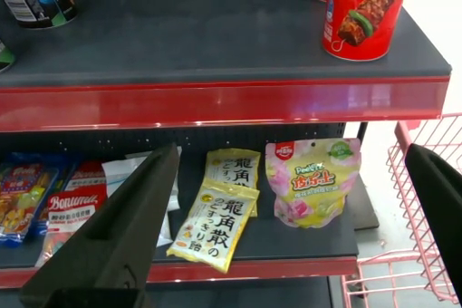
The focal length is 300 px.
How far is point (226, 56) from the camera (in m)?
0.288
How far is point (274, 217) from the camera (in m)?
0.677
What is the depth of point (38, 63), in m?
0.286
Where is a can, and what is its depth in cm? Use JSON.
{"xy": [360, 19], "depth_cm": 25.4}
